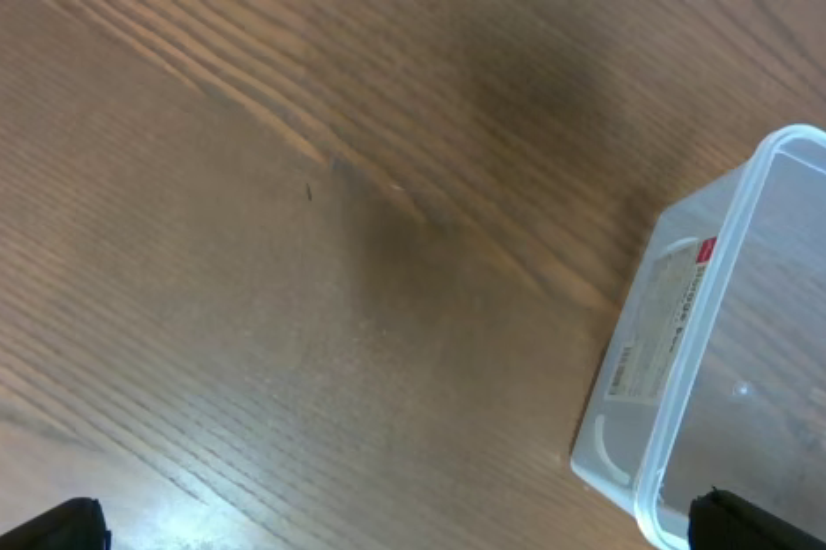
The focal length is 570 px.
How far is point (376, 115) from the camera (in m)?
0.313
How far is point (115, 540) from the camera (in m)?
0.280
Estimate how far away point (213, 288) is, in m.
0.295
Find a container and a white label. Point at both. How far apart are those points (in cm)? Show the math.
Container: pixel (784, 395), depth ≈ 33.8 cm
White label: pixel (663, 316), depth ≈ 25.6 cm
Difference in the image plane ≈ 11.8 cm
Depth difference = 33.8 − 25.6 = 8.2 cm
Distance = √(difference in the image plane² + depth difference²) = √(11.8² + 8.2²) = 14.4 cm
